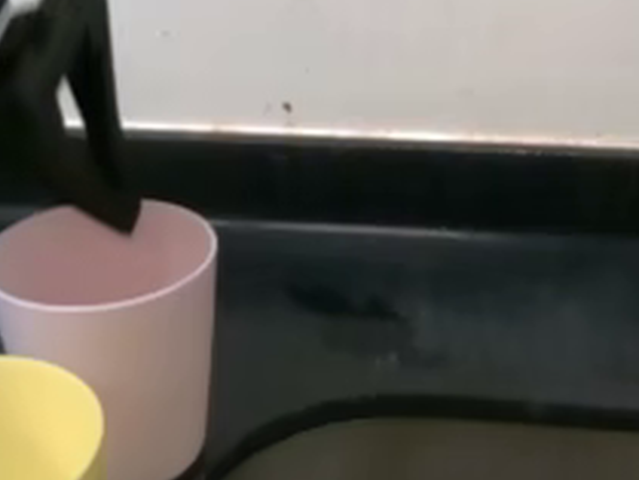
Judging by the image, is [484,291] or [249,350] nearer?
[249,350]

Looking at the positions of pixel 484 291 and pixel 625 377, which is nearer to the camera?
pixel 625 377

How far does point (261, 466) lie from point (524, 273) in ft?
0.568

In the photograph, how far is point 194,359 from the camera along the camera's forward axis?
12.97 inches

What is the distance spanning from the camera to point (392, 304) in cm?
45.1

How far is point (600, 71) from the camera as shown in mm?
478

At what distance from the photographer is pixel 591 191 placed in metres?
0.488

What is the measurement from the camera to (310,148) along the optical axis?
1.646 ft

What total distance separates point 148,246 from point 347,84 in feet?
0.599

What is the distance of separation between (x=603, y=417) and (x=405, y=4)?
214 mm

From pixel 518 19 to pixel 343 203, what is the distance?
124 millimetres

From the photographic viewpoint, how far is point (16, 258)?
0.334m

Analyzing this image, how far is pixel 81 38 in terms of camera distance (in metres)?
0.297

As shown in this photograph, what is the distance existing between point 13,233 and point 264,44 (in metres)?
0.200

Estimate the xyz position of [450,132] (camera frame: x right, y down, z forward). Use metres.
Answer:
(0.066, -0.054, 0.501)

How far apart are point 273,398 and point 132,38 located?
0.210m

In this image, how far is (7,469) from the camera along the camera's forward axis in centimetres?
27.9

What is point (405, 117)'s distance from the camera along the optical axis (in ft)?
1.644

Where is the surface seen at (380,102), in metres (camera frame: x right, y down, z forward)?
(0.031, -0.069, 0.500)

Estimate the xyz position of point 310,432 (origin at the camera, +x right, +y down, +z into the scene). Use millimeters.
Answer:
(-3, 72, 378)
